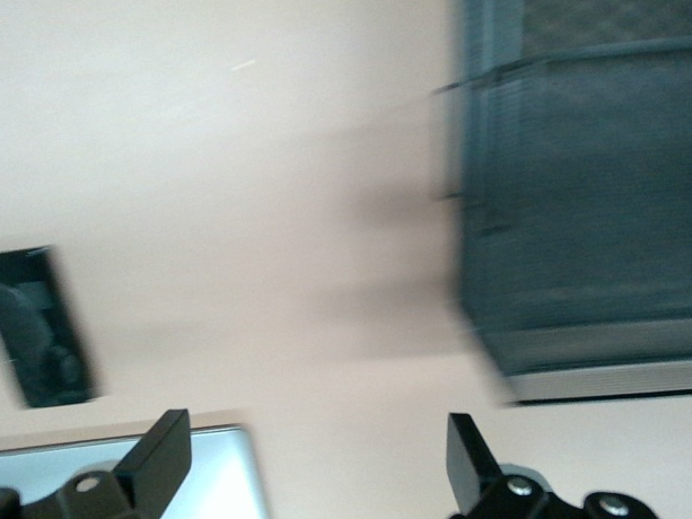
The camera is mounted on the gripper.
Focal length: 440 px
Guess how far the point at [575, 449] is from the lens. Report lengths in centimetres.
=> 46.1
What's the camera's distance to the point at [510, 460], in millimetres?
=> 464
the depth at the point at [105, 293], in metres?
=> 0.406
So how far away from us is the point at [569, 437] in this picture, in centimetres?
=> 45.6
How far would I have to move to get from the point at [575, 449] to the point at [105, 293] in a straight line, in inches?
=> 19.9
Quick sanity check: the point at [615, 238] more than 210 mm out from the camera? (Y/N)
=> Y
